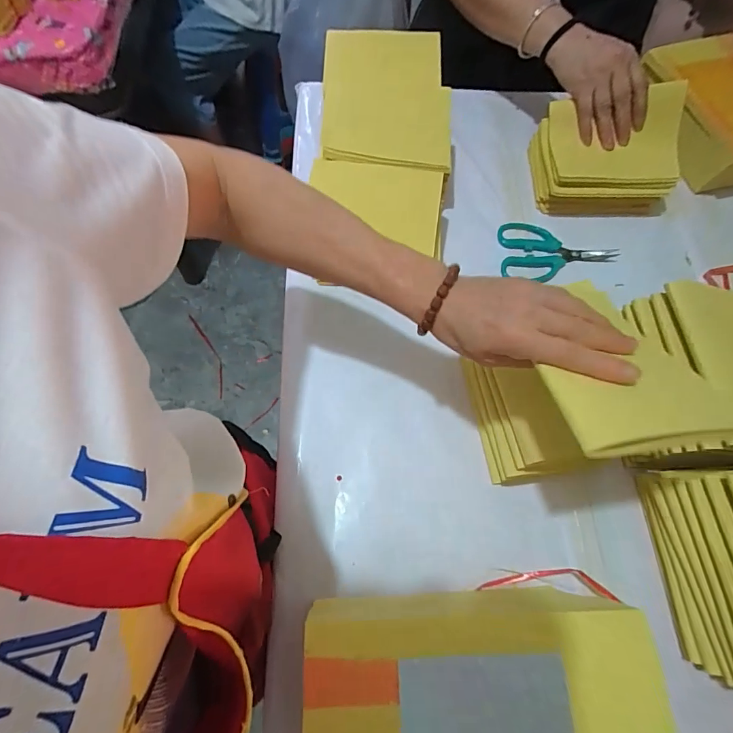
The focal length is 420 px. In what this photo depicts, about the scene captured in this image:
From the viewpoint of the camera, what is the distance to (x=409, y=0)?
3.503 ft

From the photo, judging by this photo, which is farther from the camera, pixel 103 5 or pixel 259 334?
pixel 259 334

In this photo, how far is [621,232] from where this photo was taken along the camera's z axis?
58.3cm

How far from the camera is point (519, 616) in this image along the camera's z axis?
0.952ft

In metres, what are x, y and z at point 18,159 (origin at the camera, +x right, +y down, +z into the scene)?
(-0.143, -0.085, 0.172)

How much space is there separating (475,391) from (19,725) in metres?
0.404

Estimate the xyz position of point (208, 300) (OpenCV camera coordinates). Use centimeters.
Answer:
(-57.8, -24.0, 153.1)

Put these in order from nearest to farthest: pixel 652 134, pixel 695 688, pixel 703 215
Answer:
pixel 695 688 → pixel 652 134 → pixel 703 215

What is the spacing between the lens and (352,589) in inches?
15.48

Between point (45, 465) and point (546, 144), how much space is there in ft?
2.174

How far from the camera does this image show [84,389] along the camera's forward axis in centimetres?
16.8

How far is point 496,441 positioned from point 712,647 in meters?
0.242

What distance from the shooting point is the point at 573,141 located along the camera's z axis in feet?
1.852

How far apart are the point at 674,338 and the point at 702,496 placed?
0.150 m

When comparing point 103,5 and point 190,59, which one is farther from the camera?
point 190,59

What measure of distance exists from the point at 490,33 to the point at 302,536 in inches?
28.10

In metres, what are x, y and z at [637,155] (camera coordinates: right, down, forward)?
(0.360, -0.281, 0.557)

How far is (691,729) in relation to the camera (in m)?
0.364

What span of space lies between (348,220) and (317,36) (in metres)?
1.212

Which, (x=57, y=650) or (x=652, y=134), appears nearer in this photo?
(x=57, y=650)

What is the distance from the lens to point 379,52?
59.0 centimetres

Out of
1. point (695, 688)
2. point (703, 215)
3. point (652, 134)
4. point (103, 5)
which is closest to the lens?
point (695, 688)

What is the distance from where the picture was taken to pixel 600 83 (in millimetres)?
525
